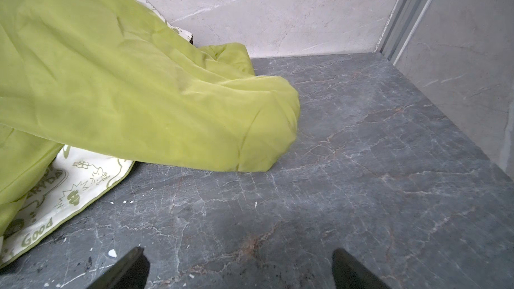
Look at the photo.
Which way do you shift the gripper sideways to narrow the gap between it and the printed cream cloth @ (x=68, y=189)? left
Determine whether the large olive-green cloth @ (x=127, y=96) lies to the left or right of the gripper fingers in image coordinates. left
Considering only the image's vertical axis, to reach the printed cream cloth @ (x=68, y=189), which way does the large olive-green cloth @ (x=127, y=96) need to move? down
